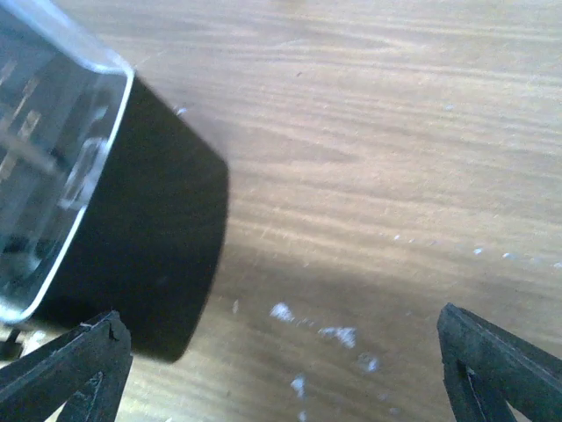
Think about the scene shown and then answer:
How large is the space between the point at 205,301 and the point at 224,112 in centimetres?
9.7

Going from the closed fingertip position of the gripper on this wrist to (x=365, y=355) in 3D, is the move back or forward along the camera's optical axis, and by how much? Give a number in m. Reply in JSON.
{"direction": "forward", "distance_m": 0.024}

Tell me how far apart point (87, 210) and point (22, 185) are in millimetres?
16

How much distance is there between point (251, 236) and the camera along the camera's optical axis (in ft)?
0.482

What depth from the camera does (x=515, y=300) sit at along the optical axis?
0.386ft

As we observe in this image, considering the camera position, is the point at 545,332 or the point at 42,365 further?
the point at 545,332

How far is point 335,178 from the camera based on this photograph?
151mm

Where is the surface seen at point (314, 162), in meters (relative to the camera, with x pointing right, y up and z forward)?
(0.015, 0.023, 0.156)

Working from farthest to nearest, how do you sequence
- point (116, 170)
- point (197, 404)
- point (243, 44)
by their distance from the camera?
point (243, 44) → point (197, 404) → point (116, 170)

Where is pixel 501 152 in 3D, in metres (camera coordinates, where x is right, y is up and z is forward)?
(0.091, 0.025, 0.141)

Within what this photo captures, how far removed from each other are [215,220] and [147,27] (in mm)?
155

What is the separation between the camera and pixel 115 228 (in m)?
0.100

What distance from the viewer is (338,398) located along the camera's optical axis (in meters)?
0.116

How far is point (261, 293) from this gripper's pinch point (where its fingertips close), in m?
0.041

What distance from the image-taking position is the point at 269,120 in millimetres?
171

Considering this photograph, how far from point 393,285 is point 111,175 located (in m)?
0.102

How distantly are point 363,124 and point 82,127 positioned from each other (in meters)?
0.115

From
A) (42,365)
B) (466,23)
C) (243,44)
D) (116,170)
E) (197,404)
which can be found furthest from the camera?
(243,44)

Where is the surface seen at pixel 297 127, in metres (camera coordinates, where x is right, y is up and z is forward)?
(0.007, 0.041, 0.166)

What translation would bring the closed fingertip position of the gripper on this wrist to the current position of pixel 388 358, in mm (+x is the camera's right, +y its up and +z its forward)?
(36, -17, 22)

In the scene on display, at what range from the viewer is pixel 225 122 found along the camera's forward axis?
6.94 inches

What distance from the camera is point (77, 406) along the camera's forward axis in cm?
7.9

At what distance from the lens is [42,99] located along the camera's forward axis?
0.296 ft

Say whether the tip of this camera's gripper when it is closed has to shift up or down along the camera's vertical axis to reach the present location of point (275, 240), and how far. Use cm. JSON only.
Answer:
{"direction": "up", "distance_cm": 2.1}

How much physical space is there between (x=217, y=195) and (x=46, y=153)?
0.075 m

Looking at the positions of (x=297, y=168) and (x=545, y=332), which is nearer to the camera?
(x=545, y=332)

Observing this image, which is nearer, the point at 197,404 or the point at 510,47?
the point at 197,404
